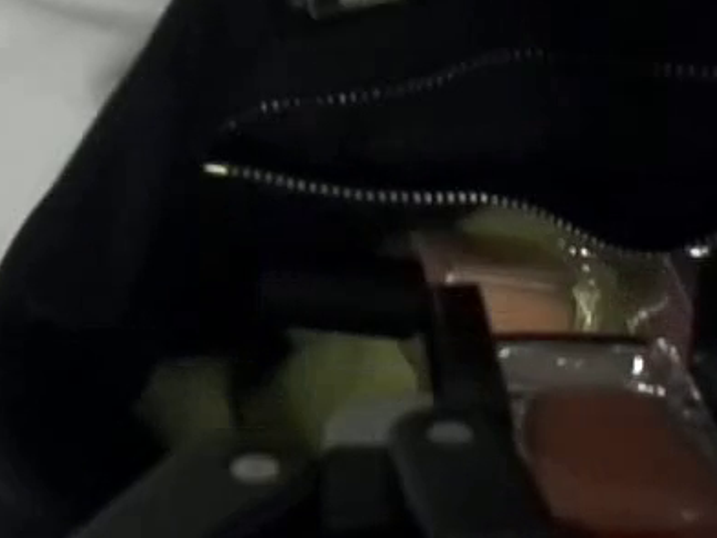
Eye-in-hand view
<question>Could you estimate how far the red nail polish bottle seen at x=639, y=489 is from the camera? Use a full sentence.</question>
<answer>The z-distance from the camera to the red nail polish bottle seen at x=639, y=489 is 14 cm.</answer>
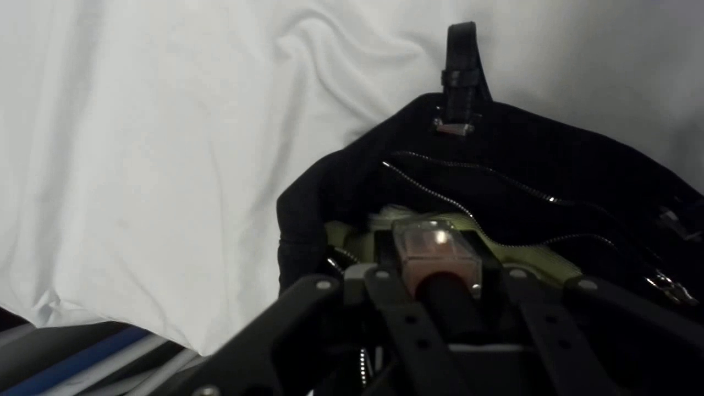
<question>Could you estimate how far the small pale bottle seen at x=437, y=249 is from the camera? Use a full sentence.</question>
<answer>The z-distance from the camera to the small pale bottle seen at x=437, y=249 is 15 cm.</answer>
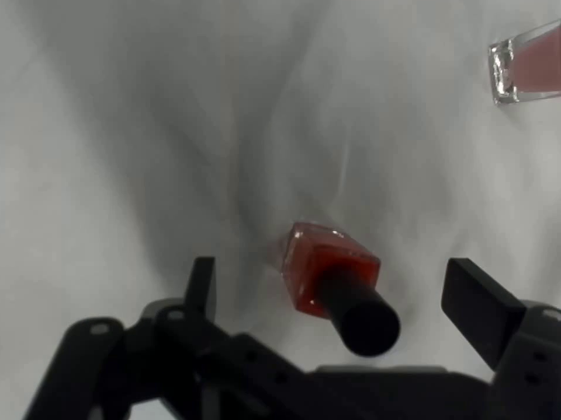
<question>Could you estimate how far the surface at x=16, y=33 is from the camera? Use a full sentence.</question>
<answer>The z-distance from the camera to the surface at x=16, y=33 is 17 cm.</answer>
